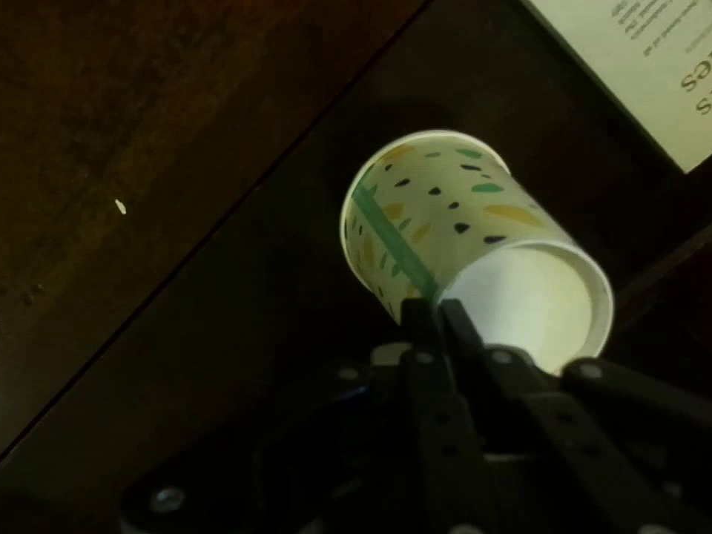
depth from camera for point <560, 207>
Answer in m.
about 0.320 m

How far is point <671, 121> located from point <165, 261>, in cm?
about 27.3 cm

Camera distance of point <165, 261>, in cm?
about 30.4 cm

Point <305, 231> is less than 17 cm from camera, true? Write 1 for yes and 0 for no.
0

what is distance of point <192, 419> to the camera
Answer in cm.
about 36.7 cm

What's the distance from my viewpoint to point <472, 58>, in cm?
about 27.0 cm

